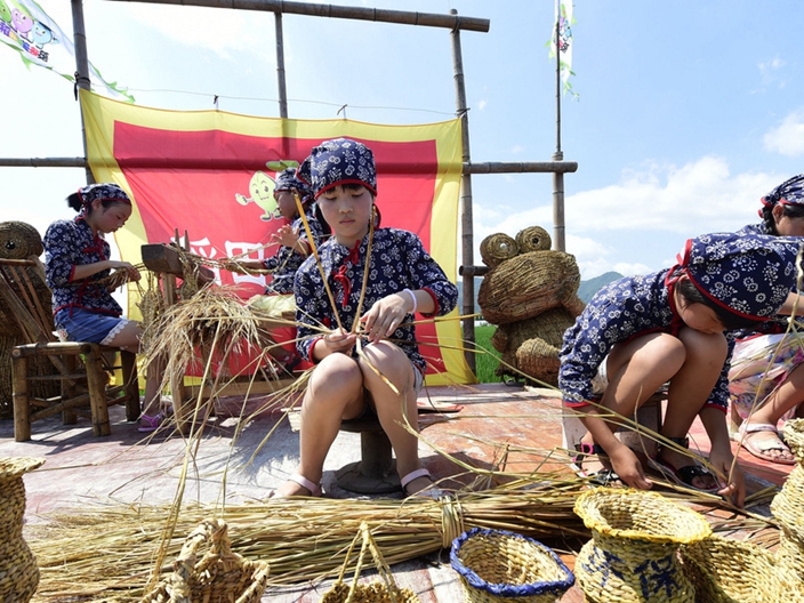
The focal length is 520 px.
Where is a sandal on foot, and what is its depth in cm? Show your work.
Pixel: (683, 471)
Endpoints: (657, 452), (717, 489)
Span in the image = sqrt((717 - 657)^2 + (489 - 452)^2) = 70 px
Physical span: about 17.9 cm
Depth = focal length * physical span / span in the image = 520 * 17.9 / 70 = 133.0 cm
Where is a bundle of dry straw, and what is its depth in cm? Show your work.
Pixel: (284, 535)
Endpoints: (38, 557), (572, 512)
Span in the image = sqrt((572 - 38)^2 + (557 - 512)^2) = 536 px
Physical span: about 107.9 cm
Depth = focal length * physical span / span in the image = 520 * 107.9 / 536 = 104.7 cm
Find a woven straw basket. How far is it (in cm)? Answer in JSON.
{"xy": [635, 560], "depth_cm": 76.9}
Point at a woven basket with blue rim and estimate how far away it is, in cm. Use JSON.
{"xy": [506, 592], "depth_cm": 72.7}
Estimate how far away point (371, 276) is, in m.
1.44
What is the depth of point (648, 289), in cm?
127.0
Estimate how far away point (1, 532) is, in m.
0.76
